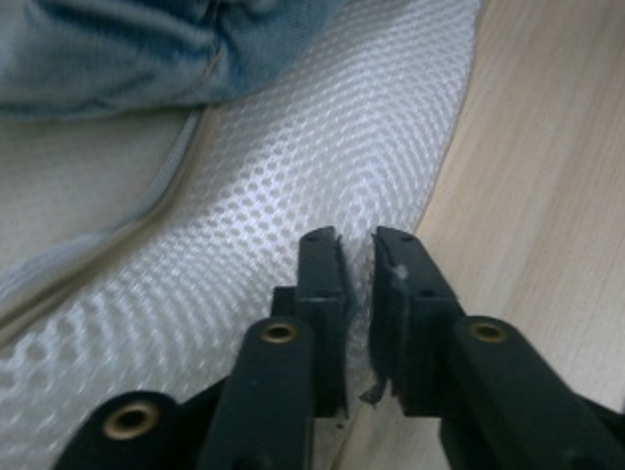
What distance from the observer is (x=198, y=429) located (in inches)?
2.43

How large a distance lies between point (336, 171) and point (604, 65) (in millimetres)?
103

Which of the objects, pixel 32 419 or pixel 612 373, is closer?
pixel 32 419

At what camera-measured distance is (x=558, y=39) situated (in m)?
0.145

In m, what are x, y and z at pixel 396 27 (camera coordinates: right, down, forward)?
(0.026, -0.064, 0.132)

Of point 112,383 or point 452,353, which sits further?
point 112,383

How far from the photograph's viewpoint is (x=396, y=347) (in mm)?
79

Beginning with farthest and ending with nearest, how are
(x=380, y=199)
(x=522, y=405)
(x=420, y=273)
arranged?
(x=380, y=199)
(x=420, y=273)
(x=522, y=405)

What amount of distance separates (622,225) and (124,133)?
139 mm

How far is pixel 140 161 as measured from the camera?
11.2 cm

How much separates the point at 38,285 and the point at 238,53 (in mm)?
73

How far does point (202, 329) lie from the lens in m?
0.093

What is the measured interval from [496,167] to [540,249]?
0.027 metres

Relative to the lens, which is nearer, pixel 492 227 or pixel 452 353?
pixel 452 353

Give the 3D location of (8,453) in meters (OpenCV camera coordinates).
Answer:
(-0.056, 0.040, 0.080)

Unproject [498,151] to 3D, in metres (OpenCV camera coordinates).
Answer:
(0.057, -0.026, 0.130)

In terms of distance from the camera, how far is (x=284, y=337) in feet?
0.227

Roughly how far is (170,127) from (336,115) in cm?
4.5

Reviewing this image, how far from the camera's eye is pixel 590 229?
0.394 feet

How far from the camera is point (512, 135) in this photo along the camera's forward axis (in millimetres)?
132

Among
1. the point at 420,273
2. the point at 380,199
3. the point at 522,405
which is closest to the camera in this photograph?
the point at 522,405

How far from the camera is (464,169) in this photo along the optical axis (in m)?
0.113

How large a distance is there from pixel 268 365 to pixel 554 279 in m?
0.089
